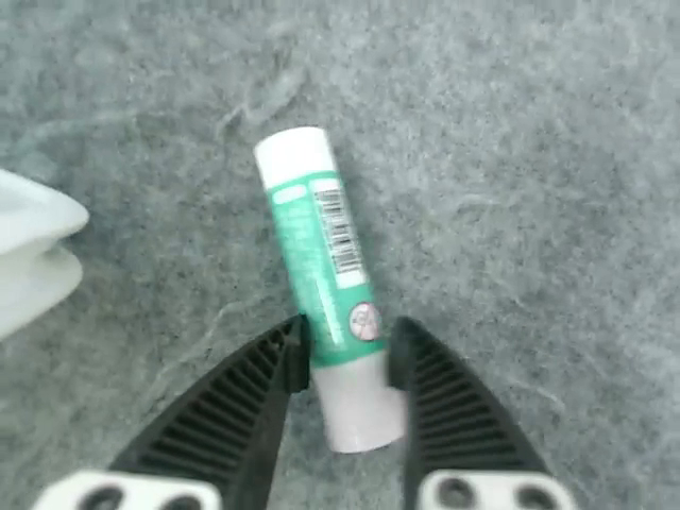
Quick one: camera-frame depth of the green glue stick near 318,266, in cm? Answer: 12.3 cm
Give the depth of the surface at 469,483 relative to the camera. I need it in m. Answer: 0.075 m
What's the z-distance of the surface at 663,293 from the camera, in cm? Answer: 14.9 cm
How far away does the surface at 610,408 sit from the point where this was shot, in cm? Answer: 14.2 cm
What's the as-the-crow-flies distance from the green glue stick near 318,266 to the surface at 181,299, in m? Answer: 0.041 m
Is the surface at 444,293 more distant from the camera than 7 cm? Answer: yep
